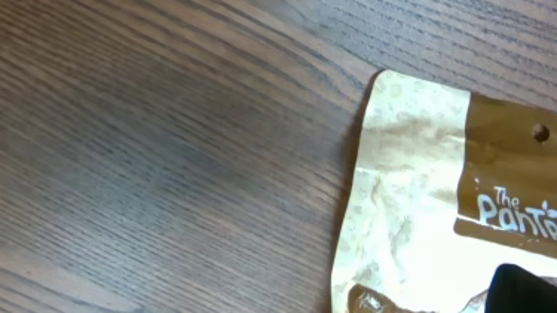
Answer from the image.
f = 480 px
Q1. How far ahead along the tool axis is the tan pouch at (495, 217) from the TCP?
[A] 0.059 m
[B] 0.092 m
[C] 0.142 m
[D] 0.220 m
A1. B

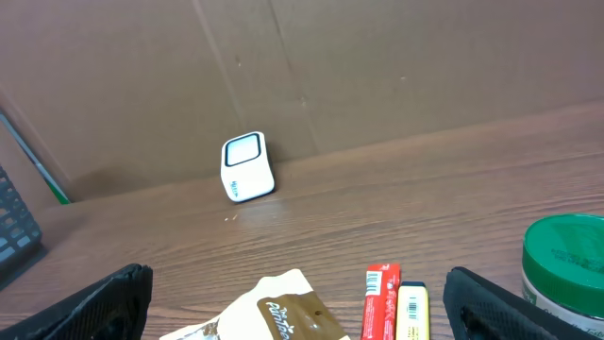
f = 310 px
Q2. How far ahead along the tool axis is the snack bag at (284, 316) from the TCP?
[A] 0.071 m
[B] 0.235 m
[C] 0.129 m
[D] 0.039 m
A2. C

